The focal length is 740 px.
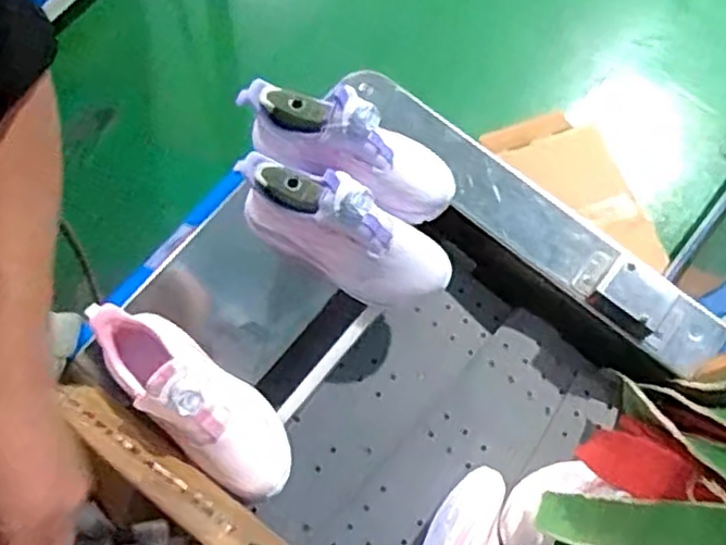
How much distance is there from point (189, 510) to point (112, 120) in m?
1.33

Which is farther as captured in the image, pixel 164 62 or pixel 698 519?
pixel 164 62

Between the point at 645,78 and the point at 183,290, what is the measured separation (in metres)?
1.18

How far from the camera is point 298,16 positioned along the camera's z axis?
2388 millimetres

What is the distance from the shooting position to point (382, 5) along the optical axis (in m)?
2.33

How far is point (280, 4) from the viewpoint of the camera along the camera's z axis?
2391 mm

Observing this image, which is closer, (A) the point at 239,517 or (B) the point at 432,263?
(A) the point at 239,517

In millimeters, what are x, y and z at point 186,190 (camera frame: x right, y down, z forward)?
(-408, -188, 1697)

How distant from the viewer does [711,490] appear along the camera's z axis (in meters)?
0.59

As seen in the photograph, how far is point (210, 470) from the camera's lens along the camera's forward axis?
0.66 m

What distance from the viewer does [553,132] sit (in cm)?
155.0

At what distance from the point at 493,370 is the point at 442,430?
0.09 m

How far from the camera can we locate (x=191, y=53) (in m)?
1.71

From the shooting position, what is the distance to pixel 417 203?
76.1cm

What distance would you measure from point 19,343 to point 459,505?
0.44 m

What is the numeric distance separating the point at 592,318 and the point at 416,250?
20.7 centimetres

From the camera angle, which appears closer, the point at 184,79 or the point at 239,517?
the point at 239,517

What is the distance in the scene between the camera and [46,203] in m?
0.47

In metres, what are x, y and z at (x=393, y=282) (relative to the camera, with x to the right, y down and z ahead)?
(0.031, 0.010, 0.731)

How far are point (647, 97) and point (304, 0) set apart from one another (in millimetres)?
1196

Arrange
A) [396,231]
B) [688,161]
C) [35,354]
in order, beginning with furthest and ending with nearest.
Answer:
[688,161] > [396,231] > [35,354]

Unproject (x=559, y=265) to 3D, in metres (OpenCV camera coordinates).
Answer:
(0.205, -0.007, 0.774)

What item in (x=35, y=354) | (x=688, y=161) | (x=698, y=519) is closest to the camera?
(x=35, y=354)
